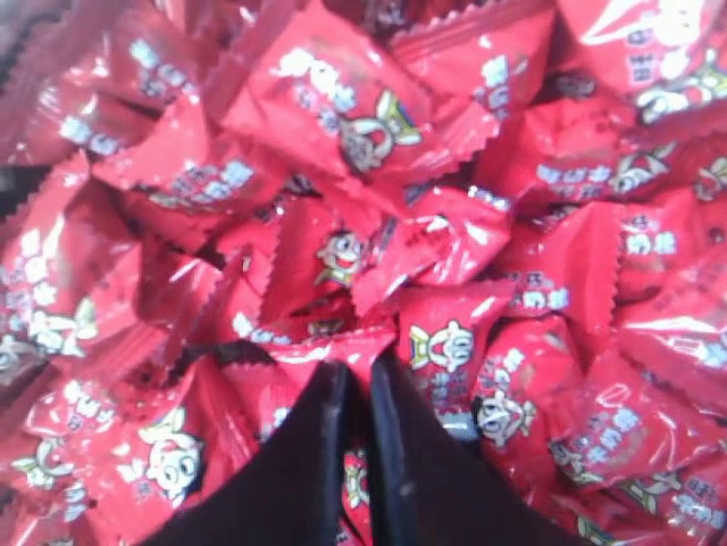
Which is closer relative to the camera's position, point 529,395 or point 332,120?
point 332,120

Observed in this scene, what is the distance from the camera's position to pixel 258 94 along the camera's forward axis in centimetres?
8.6

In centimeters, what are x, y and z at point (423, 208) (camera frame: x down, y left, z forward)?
(-0.8, -1.2, 10.8)

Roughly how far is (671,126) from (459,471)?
66 mm

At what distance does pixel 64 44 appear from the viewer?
0.302 feet

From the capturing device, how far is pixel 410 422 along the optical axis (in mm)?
89

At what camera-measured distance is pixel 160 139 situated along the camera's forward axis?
100 mm

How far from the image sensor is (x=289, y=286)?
108 mm

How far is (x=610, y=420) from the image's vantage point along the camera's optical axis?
0.12 m

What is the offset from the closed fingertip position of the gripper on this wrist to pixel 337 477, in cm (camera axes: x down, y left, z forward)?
(0.5, 0.3, -2.8)

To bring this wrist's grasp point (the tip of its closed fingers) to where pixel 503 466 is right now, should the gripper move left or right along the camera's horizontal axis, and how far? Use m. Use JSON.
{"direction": "right", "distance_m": 0.032}

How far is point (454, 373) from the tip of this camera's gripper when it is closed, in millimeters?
22

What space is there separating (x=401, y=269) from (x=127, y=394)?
63 millimetres

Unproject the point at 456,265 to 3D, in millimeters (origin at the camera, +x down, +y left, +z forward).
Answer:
(3, -18, 105)

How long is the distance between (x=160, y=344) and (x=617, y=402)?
9.6 cm

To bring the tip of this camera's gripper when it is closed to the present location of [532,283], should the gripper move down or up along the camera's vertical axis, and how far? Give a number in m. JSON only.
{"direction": "up", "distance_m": 0.025}

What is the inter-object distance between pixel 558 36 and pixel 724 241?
5.1cm

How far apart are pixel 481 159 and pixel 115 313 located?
0.07 m

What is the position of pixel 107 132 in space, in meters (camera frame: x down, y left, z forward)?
(-0.022, 0.047, 0.104)

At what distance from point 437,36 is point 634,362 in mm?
80

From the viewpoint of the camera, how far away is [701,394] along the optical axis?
0.11 m

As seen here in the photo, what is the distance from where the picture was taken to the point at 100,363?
106 millimetres

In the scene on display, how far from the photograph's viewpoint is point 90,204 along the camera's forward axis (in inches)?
4.18

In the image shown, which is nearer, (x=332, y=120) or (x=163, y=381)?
(x=332, y=120)
